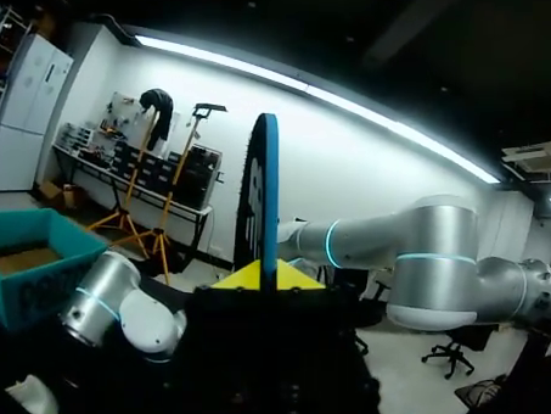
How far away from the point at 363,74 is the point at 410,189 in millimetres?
1725

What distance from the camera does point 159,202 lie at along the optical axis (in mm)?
3125

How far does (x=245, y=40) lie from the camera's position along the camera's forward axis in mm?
2707

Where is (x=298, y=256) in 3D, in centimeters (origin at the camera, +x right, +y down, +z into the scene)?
(5.2, 11.0, 56.5)

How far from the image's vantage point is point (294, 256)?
578 mm

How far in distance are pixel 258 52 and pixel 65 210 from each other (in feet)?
10.50

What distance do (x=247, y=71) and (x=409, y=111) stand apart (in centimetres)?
220.1

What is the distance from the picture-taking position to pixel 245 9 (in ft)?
8.45

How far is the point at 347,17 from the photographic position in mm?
2228

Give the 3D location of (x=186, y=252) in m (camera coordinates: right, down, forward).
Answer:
(-1.155, 0.624, 3.210)

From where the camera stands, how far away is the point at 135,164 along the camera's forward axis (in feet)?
8.55

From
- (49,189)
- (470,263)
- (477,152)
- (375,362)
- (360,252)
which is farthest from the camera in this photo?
(477,152)

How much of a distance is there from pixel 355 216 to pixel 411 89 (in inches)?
75.16

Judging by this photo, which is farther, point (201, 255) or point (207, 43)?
point (201, 255)

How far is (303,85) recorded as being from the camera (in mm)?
2816

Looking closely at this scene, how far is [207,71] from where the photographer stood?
3070 mm
